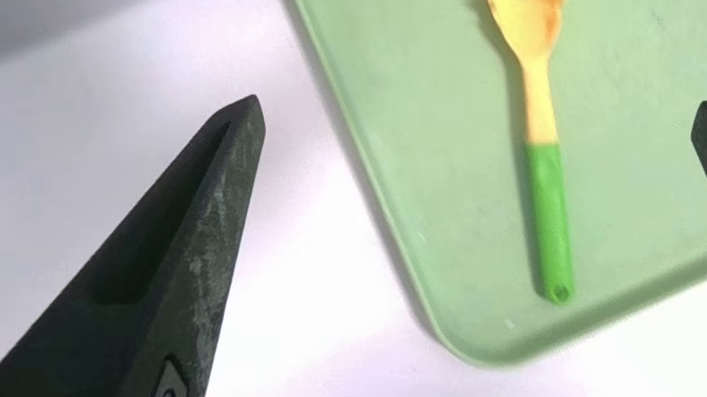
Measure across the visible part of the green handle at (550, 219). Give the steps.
Actual size: about 7.6 cm
Endpoints: (543, 145), (559, 304)
Size in pixels = sqrt((559 - 543)^2 + (304 - 145)^2) = 160 px
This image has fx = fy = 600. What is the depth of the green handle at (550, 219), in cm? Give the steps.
Depth = focal length * actual size / size in pixels = 600 * 7.6 / 160 = 28.5 cm
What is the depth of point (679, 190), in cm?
29.3
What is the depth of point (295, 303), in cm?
28.4
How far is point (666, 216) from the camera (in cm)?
29.3
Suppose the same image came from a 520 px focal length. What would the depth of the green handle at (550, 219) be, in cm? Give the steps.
Depth = focal length * actual size / size in pixels = 520 * 7.6 / 160 = 24.7 cm
